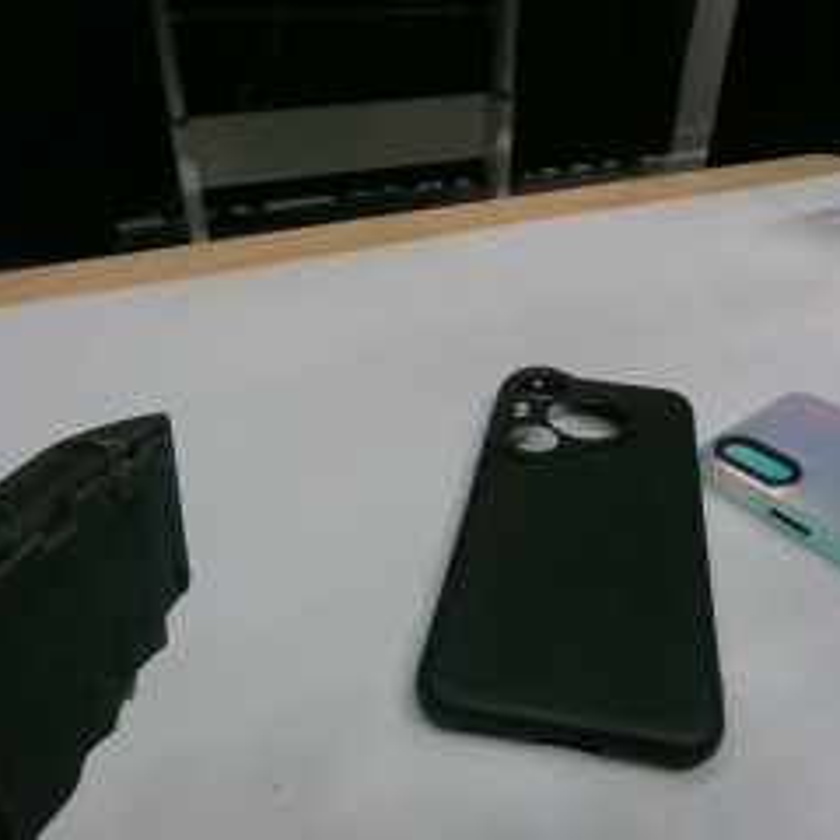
Input: Along the viewing direction, how far away is the iridescent case at x=810, y=463 in cm? Roughly is fine.
Output: 28 cm
Input: How far does the camera sit from the black phone case at x=568, y=659 in cm? Roughly is fine.
Output: 20 cm
Input: need width of the black phone case at x=568, y=659
Give it in cm. Roughly is fine.
Output: 7 cm
